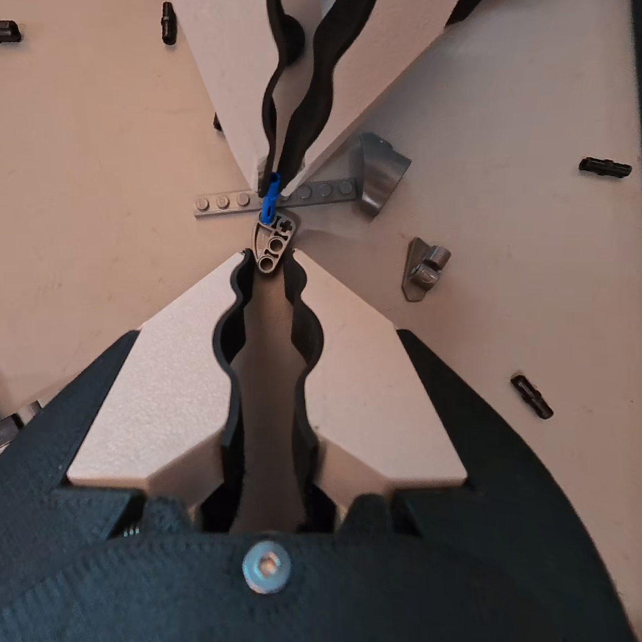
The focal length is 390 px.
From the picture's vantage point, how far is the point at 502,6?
167 millimetres

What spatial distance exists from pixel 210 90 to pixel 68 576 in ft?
0.329

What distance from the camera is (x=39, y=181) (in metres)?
0.144

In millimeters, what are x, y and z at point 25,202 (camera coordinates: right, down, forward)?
(-123, -49, 143)

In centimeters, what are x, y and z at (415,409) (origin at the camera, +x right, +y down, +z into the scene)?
(1.7, 1.6, 7.9)

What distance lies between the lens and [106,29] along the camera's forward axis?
0.150 meters

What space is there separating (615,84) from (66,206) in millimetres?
228

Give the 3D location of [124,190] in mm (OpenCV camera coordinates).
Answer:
(-82, -54, 148)

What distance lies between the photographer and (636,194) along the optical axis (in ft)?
0.548

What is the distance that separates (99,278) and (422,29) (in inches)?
5.31

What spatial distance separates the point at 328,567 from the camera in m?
0.052

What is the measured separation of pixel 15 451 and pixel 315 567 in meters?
0.053

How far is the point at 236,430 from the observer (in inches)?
2.87

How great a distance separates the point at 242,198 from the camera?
0.492ft

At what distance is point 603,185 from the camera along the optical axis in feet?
0.545

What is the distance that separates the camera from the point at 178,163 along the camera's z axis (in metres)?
0.151
